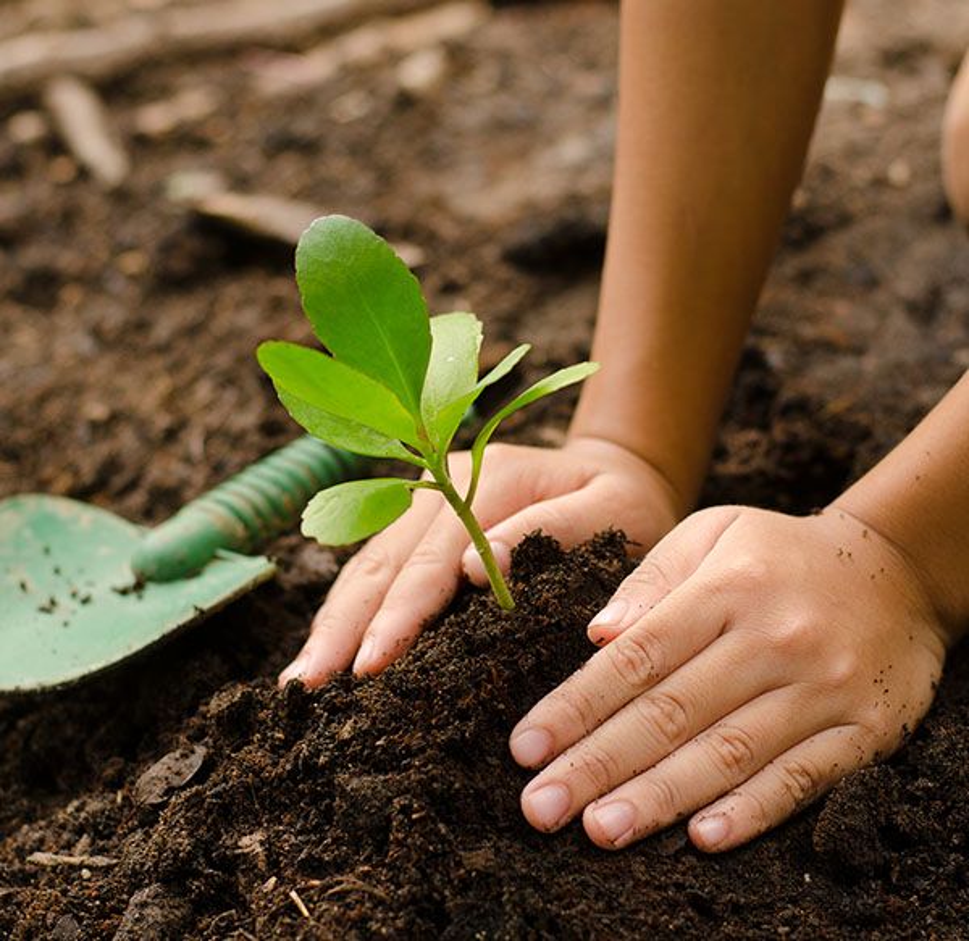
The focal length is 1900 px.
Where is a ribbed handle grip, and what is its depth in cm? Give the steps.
Pixel: (243, 509)
Edge pixels: (134, 572), (348, 452)
Apparent size = sqrt((348 - 134)**2 + (572 - 452)**2) = 245 px
Real size ~ 8.0 cm
Depth = focal length * real size / apparent size = 1900 * 8.0 / 245 = 62.0 cm
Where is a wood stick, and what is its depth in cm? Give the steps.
Pixel: (86, 129)
Edge pixels: (57, 78), (120, 183)
Apparent size = sqrt((120 - 57)**2 + (183 - 78)**2) = 122 px
Real size ~ 6.5 cm
Depth = focal length * real size / apparent size = 1900 * 6.5 / 122 = 101.2 cm
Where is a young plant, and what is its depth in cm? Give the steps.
Pixel: (388, 384)
Edge pixels: (327, 217), (504, 607)
Apparent size = sqrt((504 - 327)**2 + (607 - 217)**2) = 428 px
Real size ~ 10.8 cm
Depth = focal length * real size / apparent size = 1900 * 10.8 / 428 = 47.9 cm
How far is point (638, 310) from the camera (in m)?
0.626
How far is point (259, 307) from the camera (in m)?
0.819
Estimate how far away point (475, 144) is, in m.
0.964
